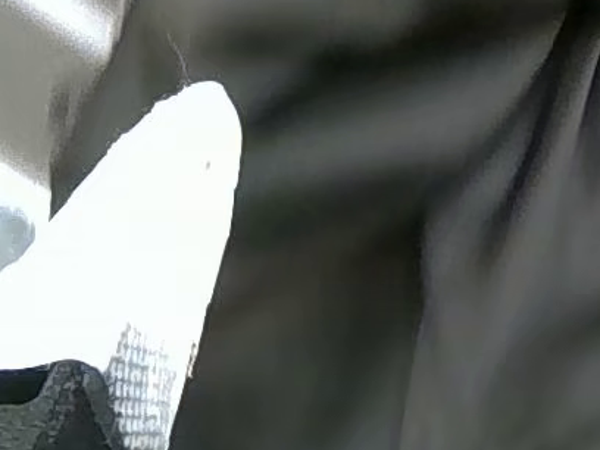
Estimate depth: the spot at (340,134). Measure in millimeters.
186 millimeters.
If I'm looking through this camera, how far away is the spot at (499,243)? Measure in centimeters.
19.1 centimeters.
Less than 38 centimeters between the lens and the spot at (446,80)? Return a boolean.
True
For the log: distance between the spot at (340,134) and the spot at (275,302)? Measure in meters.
0.048 meters.
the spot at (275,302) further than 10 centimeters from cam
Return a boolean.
True
